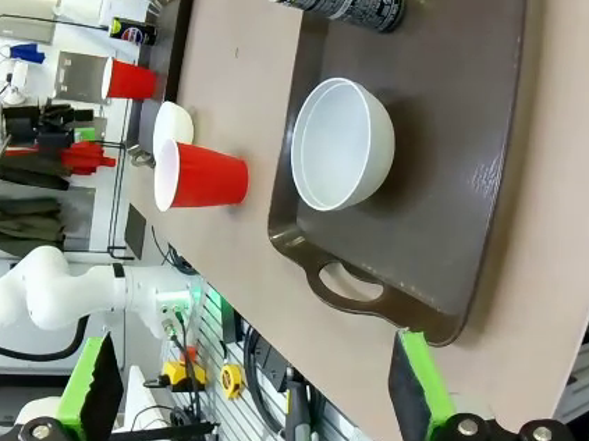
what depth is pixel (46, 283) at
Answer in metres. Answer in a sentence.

From where the picture was taken, pixel (46, 283) is about 1.014 m away.

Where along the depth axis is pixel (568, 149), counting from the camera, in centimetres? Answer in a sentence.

Pixel (568, 149) is at a depth of 29.1 cm.

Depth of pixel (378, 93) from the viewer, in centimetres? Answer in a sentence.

From the lens, pixel (378, 93) is about 45.1 cm away.

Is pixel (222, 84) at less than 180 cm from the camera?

yes

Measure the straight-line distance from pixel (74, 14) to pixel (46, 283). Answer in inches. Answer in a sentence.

Pixel (74, 14) and pixel (46, 283) sit about 155.4 in from each other.

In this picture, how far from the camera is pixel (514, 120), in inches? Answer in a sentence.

The estimated depth of pixel (514, 120) from the camera is 12.4 in.

